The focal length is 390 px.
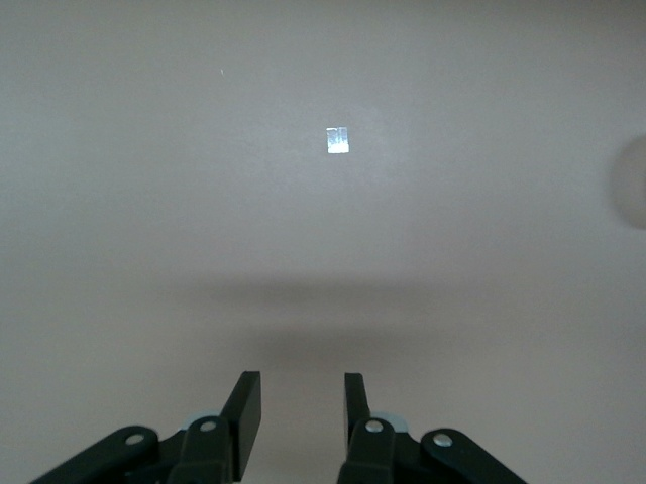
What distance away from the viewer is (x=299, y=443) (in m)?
0.510

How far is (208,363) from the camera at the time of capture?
0.501 m

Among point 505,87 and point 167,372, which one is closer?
point 505,87

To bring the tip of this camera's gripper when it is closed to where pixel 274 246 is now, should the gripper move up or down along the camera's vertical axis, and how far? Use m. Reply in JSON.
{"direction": "up", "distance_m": 0.062}

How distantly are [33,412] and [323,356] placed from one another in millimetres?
388

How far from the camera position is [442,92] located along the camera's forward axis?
1.526 ft

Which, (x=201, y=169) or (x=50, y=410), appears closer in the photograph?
(x=201, y=169)

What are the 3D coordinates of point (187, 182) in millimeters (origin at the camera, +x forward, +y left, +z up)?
(477, 170, 79)

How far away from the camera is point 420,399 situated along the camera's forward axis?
0.504 m

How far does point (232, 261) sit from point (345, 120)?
0.725ft

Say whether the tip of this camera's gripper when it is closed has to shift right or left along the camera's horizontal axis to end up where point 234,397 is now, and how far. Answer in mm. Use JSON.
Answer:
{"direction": "left", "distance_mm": 22}

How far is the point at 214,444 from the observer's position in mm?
108

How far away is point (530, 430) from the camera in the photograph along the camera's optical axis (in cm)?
50.8

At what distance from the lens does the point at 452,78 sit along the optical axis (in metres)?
0.464

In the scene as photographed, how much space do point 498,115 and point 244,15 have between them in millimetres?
324

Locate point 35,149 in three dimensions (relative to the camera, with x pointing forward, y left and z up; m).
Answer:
(0.472, 0.354, 0.118)

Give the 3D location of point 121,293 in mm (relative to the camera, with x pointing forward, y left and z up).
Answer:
(492, 259, -60)

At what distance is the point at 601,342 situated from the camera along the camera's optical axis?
0.496m

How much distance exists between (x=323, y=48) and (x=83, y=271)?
1.325ft

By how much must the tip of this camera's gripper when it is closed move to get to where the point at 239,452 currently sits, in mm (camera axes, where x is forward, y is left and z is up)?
(-35, 18, -6)

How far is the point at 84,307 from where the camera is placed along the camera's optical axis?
494 mm

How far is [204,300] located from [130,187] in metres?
0.167

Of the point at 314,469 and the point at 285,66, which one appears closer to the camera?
the point at 285,66

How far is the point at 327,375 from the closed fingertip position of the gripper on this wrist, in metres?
0.353

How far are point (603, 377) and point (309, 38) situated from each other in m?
0.563
